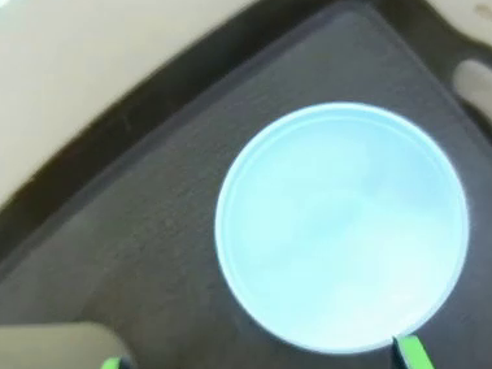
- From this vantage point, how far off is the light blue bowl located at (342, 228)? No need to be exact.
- around 21 centimetres
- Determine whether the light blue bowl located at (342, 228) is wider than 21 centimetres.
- no
